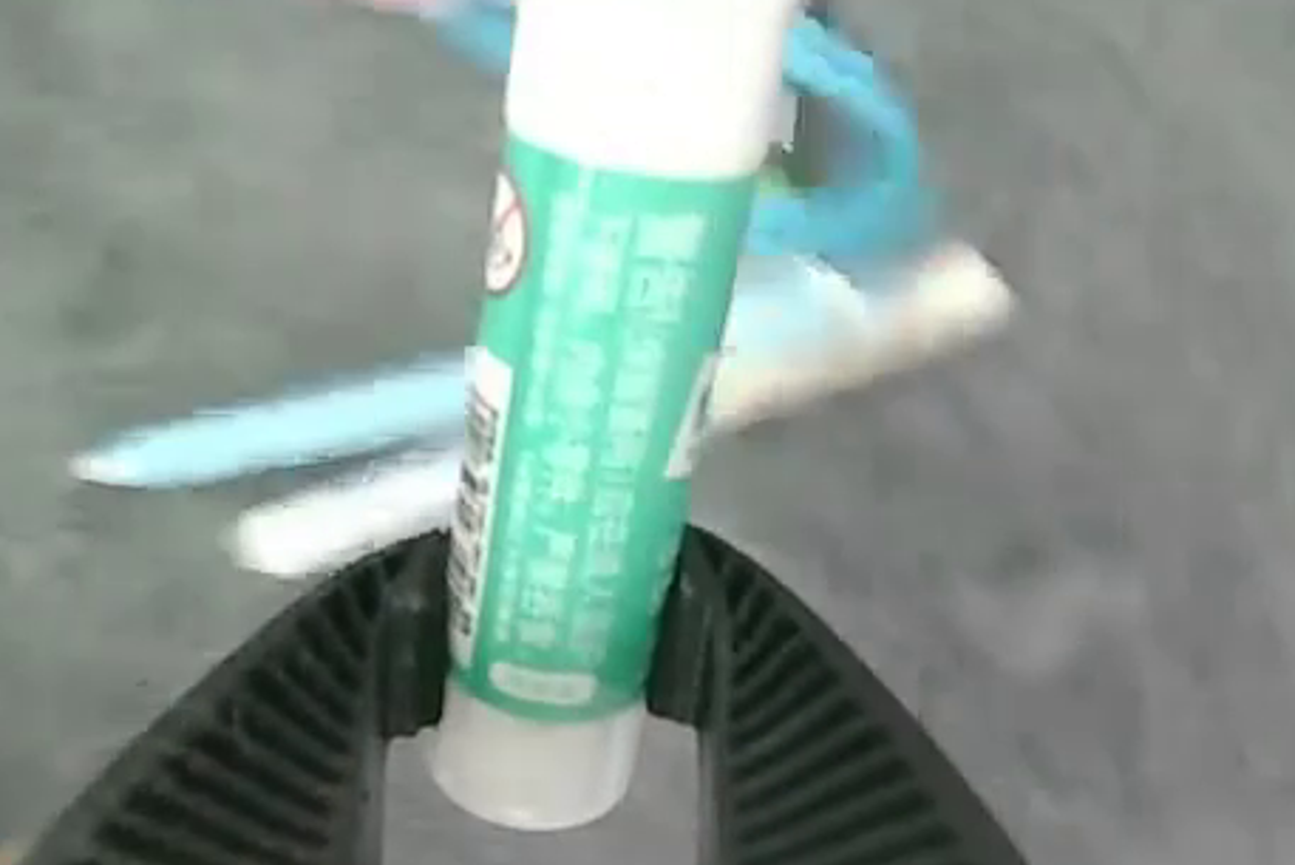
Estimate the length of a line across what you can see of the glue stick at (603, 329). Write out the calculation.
Real size ~ 2.0 cm
Edges: (483, 309), (717, 348)
Apparent size = sqrt((717 - 483)**2 + (348 - 309)**2) = 237 px
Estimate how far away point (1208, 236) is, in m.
0.244
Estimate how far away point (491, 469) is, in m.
0.114
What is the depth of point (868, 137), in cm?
23.1
